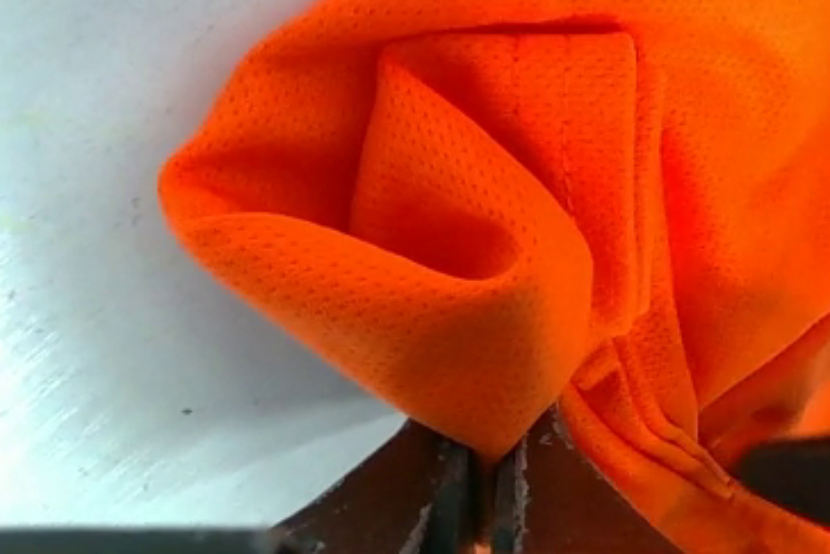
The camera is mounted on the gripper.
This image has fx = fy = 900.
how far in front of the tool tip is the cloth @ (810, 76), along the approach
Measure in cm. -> Around 3.5 centimeters.
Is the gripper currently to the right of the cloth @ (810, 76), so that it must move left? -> No.
